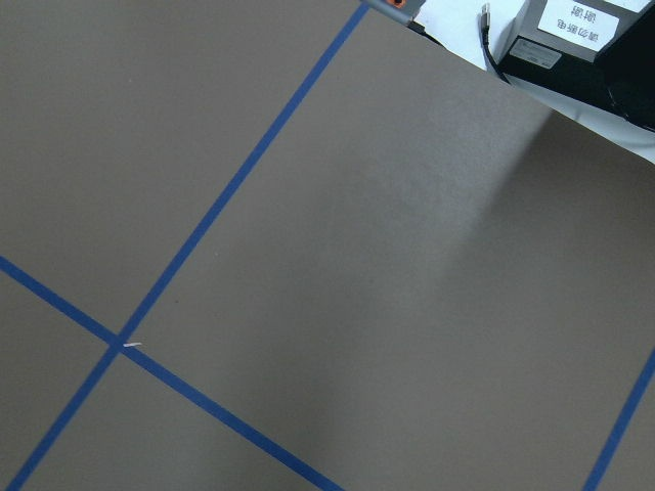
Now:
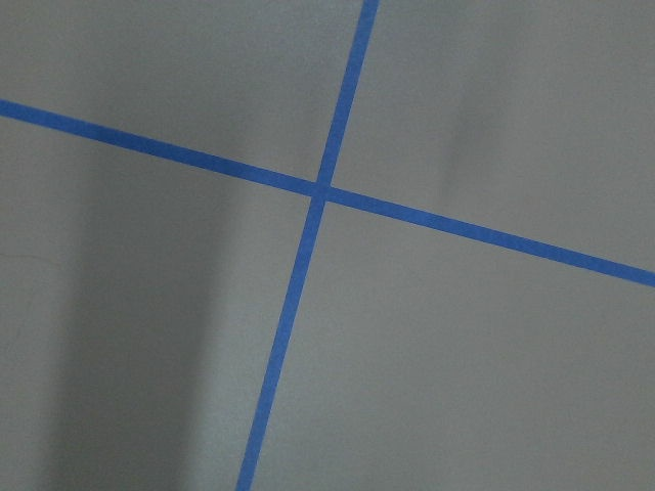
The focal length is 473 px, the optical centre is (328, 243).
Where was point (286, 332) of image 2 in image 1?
out of view
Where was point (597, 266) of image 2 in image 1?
out of view
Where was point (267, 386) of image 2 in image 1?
out of view
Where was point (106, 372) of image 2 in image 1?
out of view
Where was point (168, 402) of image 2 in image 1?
out of view
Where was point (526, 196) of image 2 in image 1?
out of view
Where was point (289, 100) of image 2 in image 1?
out of view
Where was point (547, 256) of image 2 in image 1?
out of view
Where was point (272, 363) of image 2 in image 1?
out of view
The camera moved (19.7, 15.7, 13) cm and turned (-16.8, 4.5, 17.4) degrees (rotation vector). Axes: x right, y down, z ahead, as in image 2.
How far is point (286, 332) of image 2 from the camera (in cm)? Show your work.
Same point in image 1: out of view, so can't triangulate
Depth by eye ≈ 32.6 cm
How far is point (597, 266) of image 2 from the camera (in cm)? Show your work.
Same point in image 1: out of view, so can't triangulate
Depth by eye ≈ 33.8 cm
